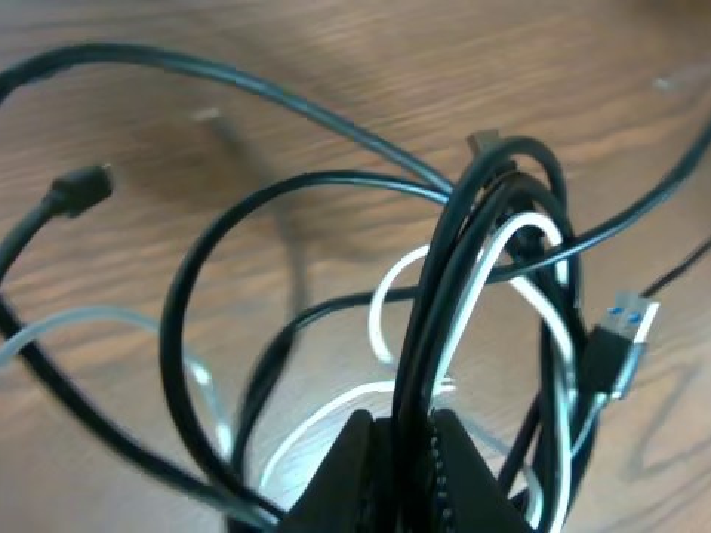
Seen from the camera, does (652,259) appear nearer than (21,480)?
No

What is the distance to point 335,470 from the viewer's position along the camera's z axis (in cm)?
6.9

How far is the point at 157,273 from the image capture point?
303 millimetres

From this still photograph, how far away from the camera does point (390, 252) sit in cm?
33.1

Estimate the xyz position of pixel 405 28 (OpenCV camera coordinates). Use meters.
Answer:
(0.037, -0.176, 0.353)

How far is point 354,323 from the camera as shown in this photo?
0.321m

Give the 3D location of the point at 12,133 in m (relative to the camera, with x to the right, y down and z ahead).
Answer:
(-0.197, -0.077, 0.298)

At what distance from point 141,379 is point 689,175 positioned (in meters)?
0.448

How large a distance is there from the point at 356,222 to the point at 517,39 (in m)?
0.203

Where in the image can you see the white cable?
(375, 314)

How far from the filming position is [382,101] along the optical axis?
343 mm

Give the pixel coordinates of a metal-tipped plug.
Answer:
(624, 333)

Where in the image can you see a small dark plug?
(80, 190)

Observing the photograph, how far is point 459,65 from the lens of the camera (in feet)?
1.174

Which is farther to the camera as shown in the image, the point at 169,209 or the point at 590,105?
the point at 590,105

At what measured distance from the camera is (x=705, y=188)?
38.9 centimetres

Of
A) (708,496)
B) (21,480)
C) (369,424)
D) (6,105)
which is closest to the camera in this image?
(369,424)

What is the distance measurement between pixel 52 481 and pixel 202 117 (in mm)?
228

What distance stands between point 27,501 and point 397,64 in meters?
0.351

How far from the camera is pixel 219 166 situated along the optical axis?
0.317 metres
